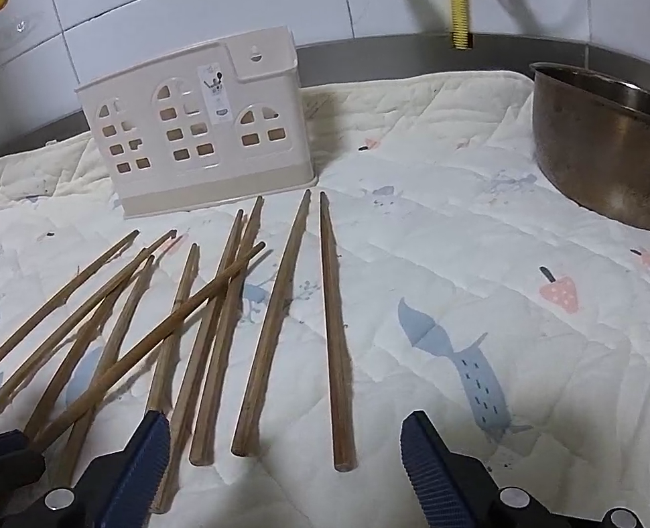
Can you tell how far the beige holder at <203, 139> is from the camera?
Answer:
32.7 cm from the camera.
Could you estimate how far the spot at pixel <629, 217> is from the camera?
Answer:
The camera is 25.2 cm from the spot at pixel <629, 217>.
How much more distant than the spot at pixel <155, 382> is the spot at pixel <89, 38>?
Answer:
The spot at pixel <89, 38> sits 19.7 cm further back.
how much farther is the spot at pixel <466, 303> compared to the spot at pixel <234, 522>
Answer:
Close to 8.3 cm.
